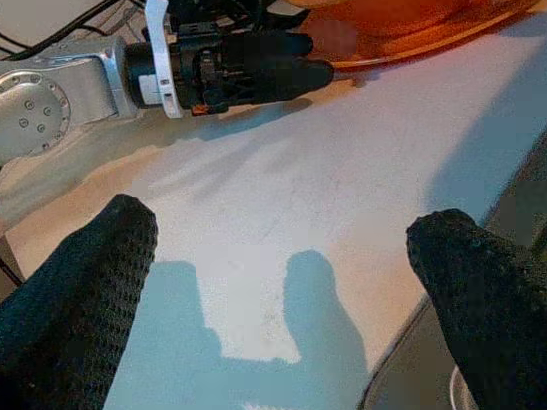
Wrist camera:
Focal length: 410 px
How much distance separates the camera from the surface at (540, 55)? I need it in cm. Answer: Around 22.1 centimetres.
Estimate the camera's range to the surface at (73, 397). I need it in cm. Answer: Around 6.2 centimetres.
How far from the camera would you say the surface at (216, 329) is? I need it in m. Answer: Around 0.182 metres.
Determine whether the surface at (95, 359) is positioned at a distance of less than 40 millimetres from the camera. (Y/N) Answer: N.
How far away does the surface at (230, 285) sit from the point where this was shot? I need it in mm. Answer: Around 197 millimetres.
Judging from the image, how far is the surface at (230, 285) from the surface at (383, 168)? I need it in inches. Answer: Around 3.9 inches.
